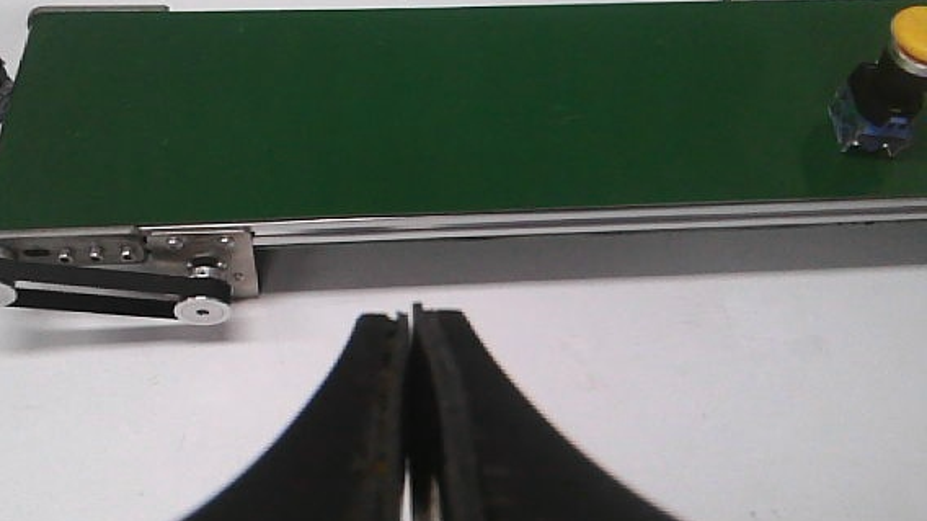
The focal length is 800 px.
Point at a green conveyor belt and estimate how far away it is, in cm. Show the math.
Location: (247, 118)
Endpoints: (7, 122), (828, 99)
Apparent span = √((828 - 7)² + (122 - 99)²) = 821 px
True span ≈ 44.0 cm
Distance from the camera = focal length · true span / apparent span = 800 · 44.0 / 821 = 42.9 cm
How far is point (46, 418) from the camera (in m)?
0.394
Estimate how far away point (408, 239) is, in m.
0.408
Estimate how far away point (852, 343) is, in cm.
43.9
